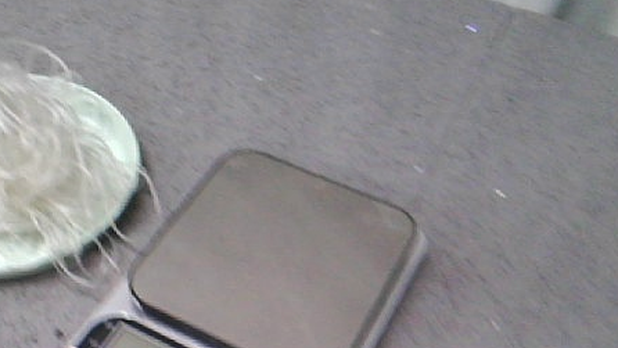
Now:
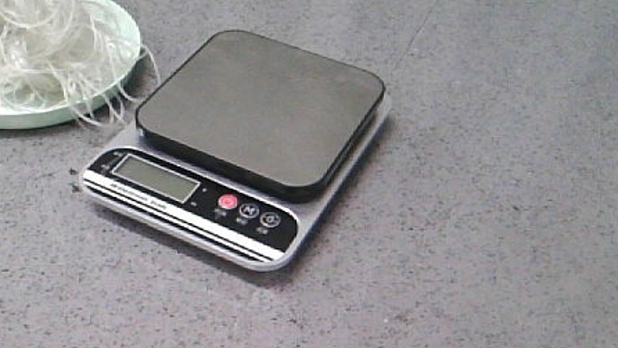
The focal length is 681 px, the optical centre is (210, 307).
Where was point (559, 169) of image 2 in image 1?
[616, 318]
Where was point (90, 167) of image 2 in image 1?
[77, 344]
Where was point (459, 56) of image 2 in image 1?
[500, 154]
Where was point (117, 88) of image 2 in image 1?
[109, 226]
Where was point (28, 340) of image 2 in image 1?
out of view
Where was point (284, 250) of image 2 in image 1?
out of view
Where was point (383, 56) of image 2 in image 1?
[413, 156]
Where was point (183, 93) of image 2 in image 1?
[183, 243]
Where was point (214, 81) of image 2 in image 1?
[218, 224]
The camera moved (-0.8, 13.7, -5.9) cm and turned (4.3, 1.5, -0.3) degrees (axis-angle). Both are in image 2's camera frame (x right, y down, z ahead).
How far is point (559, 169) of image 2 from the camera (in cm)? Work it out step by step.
Match in image 1: (616, 318)
Lens distortion: small
With the camera's turn undone = (616, 318) rotated by (-4.3, -1.5, 0.3) degrees = (594, 371)
Disparity in y = 371 − 169 = 202 px
Pixels from centre = 371 − 307 = 64 px
Depth = (focal length × move down − pixels from centre × move ahead) ÷ disparity = (681 × 13.7 − 64 × (-5.9)) ÷ 202 = (9329.7 − (-377.6)) ÷ 202 = 9707.3 ÷ 202 = 48.1 cm
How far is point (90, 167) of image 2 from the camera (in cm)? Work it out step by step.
Match in image 1: (77, 344)
Lens distortion: small
With the camera's turn undone = (77, 344) rotated by (-4.3, -1.5, 0.3) degrees = (57, 395)
Disparity in y = 395 − 167 = 228 px
Pixels from centre = 395 − 307 = 88 px
Depth = (focal length × move down − pixels from centre × move ahead) ÷ disparity = (681 × 13.7 − 88 × (-5.9)) ÷ 228 = (9329.7 − (-519.2)) ÷ 228 = 9848.9 ÷ 228 = 43.2 cm
